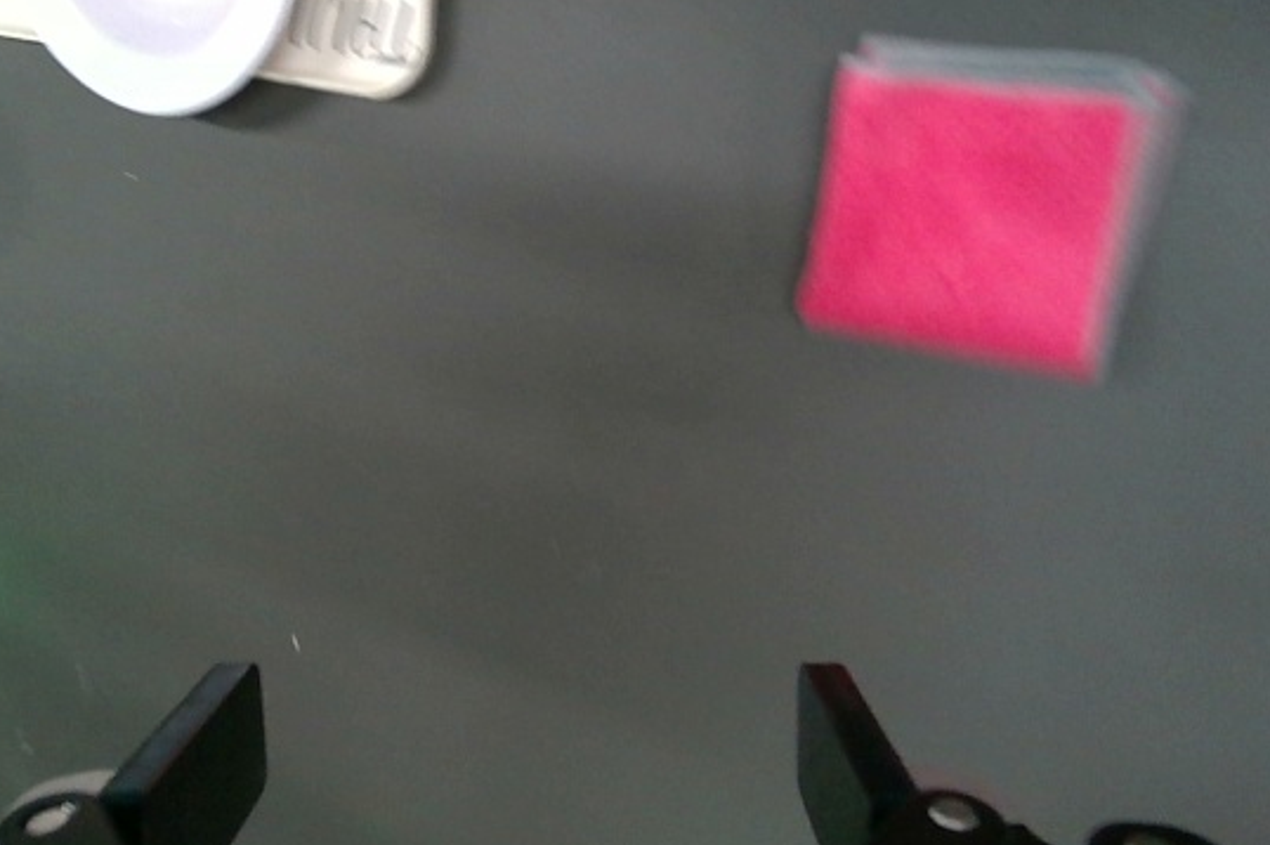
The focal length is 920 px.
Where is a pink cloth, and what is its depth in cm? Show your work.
Location: (973, 206)
Edge pixels: (823, 168), (1146, 227)
Span in the image = sqrt((1146 - 823)^2 + (227 - 168)^2) = 328 px
True span ≈ 12.7 cm
Distance from the camera = focal length * true span / span in the image = 920 * 12.7 / 328 = 35.6 cm
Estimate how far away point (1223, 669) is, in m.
0.396
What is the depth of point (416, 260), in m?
0.504
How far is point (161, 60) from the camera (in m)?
0.510
